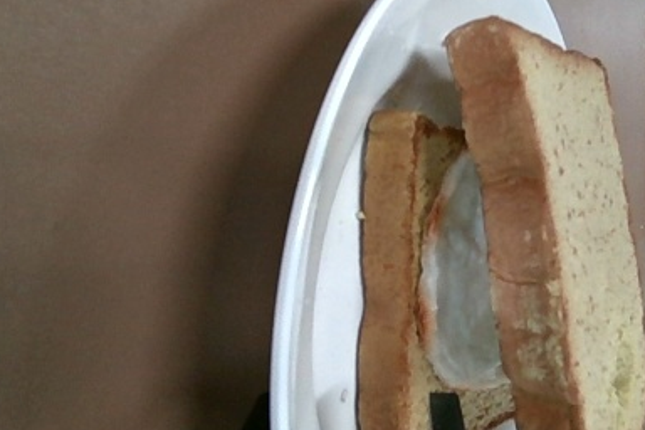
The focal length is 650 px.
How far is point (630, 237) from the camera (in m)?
0.244
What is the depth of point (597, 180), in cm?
20.9
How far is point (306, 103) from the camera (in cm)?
17.6
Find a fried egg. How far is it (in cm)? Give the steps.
Position in the image: (459, 277)
Endpoints: (442, 185), (470, 390)
Span in the image = sqrt((470 - 442)^2 + (390 - 185)^2) = 207 px
Real span ≈ 6.3 cm
Depth = focal length * real span / span in the image = 650 * 6.3 / 207 = 19.8 cm
